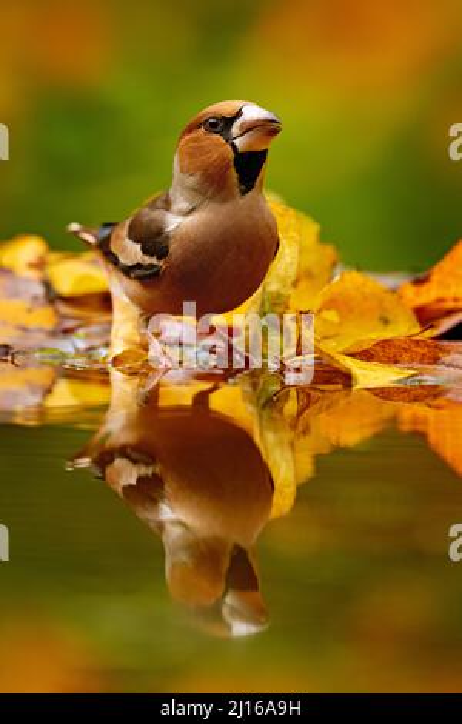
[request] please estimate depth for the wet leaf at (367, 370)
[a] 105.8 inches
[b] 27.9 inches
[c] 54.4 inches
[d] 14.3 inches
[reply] [b]
